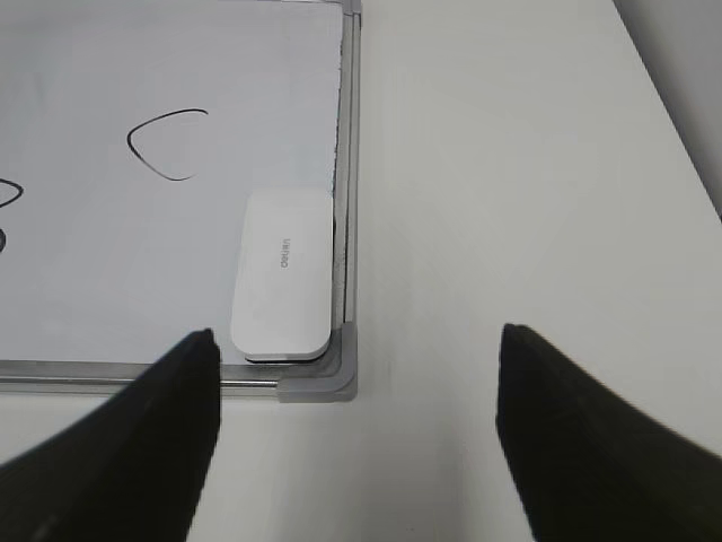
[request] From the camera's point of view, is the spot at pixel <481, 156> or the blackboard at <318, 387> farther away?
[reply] spot at pixel <481, 156>
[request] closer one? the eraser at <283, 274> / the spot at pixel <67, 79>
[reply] eraser at <283, 274>
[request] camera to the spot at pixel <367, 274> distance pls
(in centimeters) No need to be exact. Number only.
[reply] 40
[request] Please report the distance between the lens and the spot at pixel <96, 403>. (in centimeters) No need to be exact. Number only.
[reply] 34
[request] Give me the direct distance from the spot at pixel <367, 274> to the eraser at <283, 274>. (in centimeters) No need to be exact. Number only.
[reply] 6
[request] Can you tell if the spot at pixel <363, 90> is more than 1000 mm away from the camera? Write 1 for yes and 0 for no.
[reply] 0
